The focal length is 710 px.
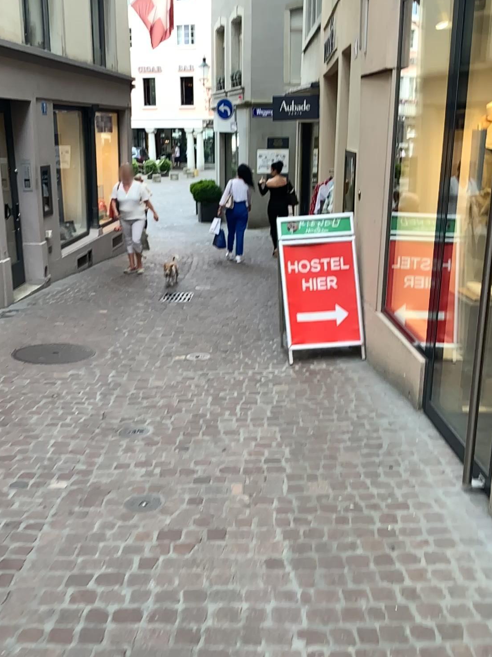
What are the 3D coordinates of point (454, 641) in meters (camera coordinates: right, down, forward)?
(0.68, 1.03, 2.36)

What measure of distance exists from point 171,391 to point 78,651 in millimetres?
2635

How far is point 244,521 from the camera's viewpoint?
315 centimetres

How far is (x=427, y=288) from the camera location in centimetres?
423

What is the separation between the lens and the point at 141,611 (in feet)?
8.27

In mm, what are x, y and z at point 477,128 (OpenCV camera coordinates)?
(1019, -880, 3166)

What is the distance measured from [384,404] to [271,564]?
6.32 ft

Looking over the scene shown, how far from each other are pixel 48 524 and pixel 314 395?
84.0 inches

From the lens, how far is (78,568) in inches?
110

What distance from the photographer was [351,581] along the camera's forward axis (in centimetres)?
269

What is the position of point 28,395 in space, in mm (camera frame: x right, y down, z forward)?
(-1487, 454, 4814)

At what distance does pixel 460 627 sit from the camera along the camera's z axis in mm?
2424

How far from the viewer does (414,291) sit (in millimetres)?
4419

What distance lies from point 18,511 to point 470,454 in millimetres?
2124

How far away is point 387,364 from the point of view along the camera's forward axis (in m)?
4.98

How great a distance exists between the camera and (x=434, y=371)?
14.1 ft

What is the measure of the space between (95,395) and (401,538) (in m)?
2.53

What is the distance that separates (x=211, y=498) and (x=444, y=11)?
9.27 ft
